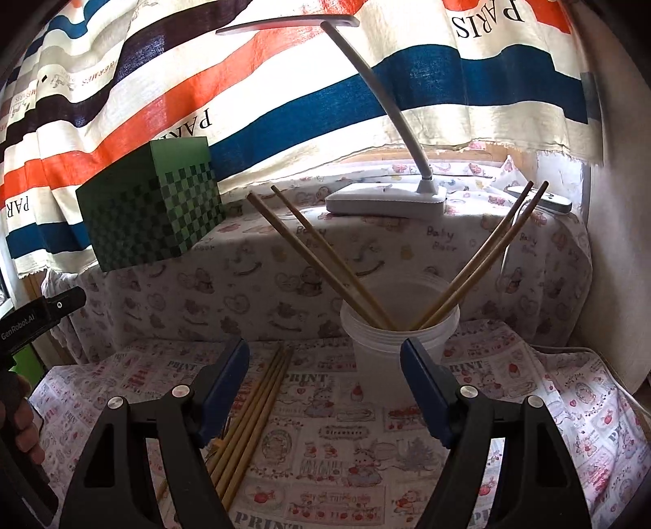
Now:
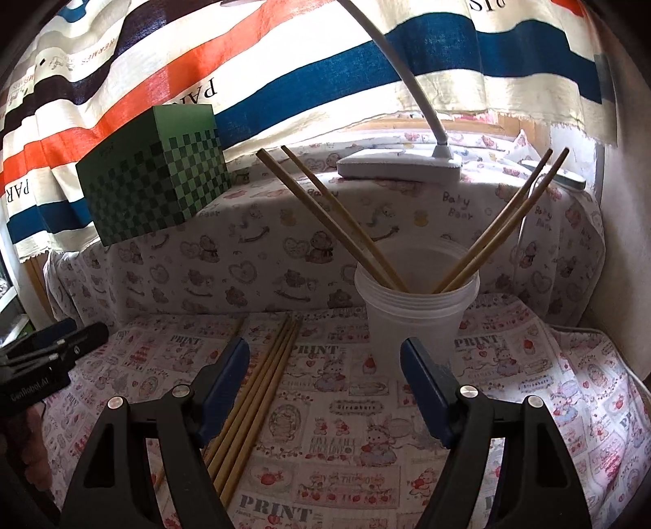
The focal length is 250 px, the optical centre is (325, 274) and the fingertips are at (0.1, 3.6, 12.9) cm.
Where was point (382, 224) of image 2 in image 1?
[368, 259]
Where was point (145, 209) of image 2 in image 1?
[142, 240]
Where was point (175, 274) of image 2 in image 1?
[171, 303]
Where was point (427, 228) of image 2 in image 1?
[411, 261]
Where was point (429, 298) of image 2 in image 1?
[409, 334]
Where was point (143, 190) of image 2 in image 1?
[141, 221]
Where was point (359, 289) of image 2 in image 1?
[344, 326]
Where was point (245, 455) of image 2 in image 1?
[240, 474]
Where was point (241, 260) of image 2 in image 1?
[235, 292]
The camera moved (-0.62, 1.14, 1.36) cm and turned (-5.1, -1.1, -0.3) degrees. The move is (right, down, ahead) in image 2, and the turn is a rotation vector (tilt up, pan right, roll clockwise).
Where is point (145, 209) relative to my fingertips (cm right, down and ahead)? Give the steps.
Same point in image 1: (142, 240)
Lens distortion: too large to triangulate
Depth: about 21.8 cm
Right of the camera: about -20.1 cm
Down from the camera: about -7.3 cm
Offset = (right, down, depth) - fingertips = (-20.1, -7.3, 21.8) - (0.1, 3.6, 12.9) = (-20.2, -10.9, 8.9) cm
Is that point where the fingertips would close? no
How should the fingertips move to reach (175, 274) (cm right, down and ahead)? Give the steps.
Same point in image 1: (171, 303)
Lens distortion: too large to triangulate
Depth: about 29.1 cm
Right of the camera: about -20.1 cm
Down from the camera: about 0.0 cm
Offset = (right, down, depth) - fingertips = (-20.1, 0.0, 29.1) - (0.1, 3.6, 12.9) = (-20.2, -3.6, 16.2) cm
Is that point where the fingertips would close? no
